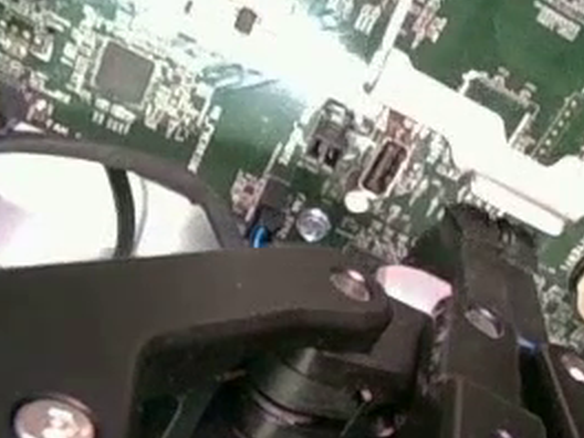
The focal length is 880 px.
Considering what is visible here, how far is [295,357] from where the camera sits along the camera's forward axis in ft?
0.349

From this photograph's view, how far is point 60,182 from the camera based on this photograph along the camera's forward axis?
231 millimetres

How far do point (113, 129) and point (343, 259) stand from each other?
101 mm

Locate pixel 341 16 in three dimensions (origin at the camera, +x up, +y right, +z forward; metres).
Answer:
(0.041, 0.011, 0.187)

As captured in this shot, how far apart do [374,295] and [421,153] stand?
86 mm

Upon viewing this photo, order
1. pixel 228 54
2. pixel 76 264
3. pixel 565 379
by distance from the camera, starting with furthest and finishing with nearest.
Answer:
1. pixel 228 54
2. pixel 565 379
3. pixel 76 264

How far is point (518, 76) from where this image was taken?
0.186m

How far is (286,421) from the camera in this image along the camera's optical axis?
0.107 meters

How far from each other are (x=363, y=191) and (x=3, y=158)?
3.76 inches

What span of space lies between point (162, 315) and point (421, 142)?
118mm

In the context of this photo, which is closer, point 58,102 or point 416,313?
point 416,313

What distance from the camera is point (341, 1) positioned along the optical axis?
0.608 feet

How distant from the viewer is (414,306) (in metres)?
0.128

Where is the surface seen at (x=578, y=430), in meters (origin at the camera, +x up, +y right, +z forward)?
(-0.027, 0.036, 0.106)

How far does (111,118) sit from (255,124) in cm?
3.2

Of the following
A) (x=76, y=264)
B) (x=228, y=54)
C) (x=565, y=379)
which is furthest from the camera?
(x=228, y=54)

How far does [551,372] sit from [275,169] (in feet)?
0.328

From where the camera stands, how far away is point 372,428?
0.365 feet

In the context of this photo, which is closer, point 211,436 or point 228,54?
point 211,436

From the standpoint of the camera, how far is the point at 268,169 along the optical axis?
0.206 m

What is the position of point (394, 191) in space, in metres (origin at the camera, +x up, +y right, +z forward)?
(0.006, 0.024, 0.204)

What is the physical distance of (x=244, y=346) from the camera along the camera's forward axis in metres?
0.098
